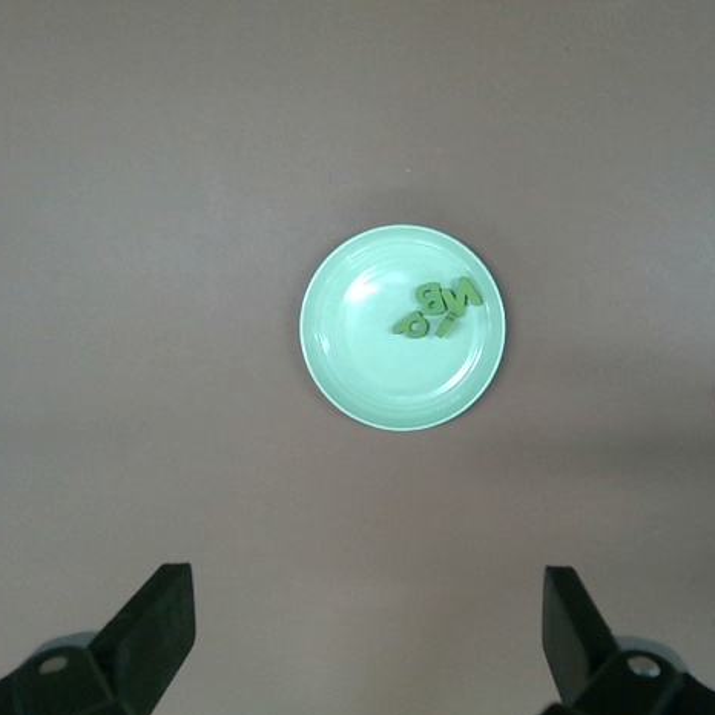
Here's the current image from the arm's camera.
- fingertips to the plate at (395, 376): 17.5 inches
